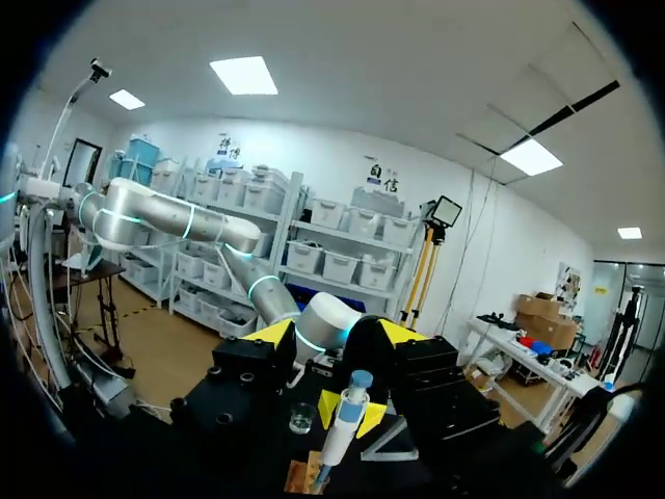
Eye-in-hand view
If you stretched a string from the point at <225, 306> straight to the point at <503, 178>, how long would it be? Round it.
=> 3.7m
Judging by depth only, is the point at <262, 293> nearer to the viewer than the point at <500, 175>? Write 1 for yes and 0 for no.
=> 1
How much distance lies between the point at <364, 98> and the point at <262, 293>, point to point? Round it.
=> 2.0m
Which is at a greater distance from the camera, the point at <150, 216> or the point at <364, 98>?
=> The point at <364, 98>
